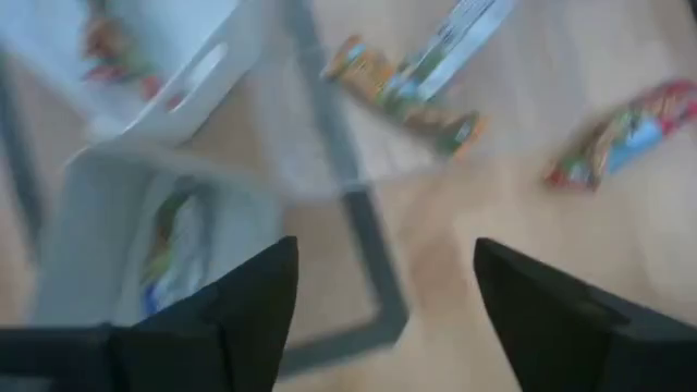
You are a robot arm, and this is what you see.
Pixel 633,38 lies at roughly 11.6 in from the camera.
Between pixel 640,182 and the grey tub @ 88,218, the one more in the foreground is the grey tub @ 88,218.
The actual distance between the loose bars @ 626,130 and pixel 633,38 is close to 3.4 in.
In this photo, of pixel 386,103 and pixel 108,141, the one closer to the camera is pixel 108,141.
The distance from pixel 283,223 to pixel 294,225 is 0.4 in.
